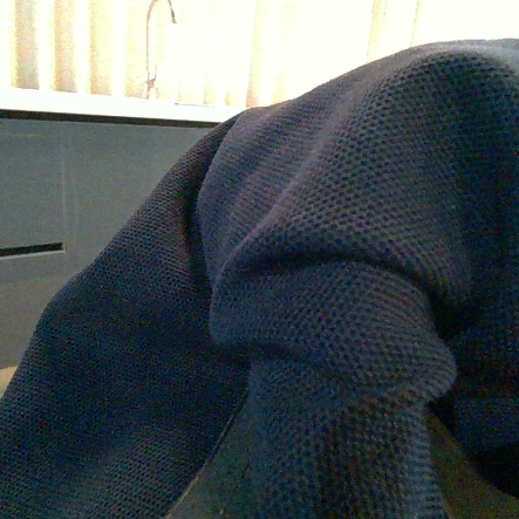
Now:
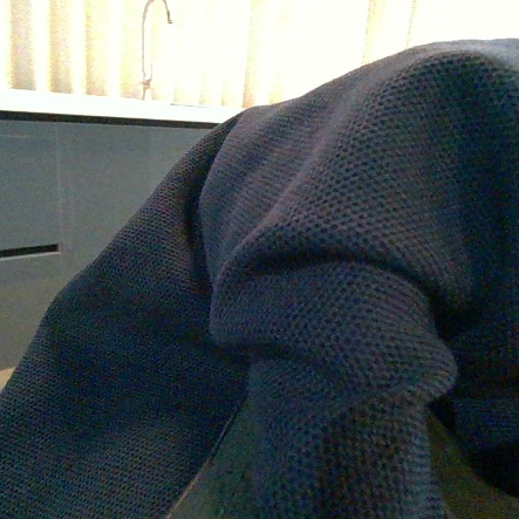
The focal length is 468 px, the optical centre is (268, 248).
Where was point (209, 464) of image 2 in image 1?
on the gripper
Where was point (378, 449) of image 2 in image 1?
on the gripper
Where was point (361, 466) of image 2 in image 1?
on the gripper
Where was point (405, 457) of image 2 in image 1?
on the gripper
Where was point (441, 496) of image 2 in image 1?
on the gripper
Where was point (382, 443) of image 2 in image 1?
on the gripper
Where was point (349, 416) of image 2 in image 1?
on the gripper
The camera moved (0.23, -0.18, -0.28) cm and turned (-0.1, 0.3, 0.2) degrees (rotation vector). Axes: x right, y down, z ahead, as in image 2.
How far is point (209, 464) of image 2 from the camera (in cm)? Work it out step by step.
Match in image 1: it moves with the camera, so can't triangulate
Estimated depth ≈ 6.4 cm
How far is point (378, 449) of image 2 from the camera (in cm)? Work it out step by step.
Match in image 1: it moves with the camera, so can't triangulate
Estimated depth ≈ 5.6 cm
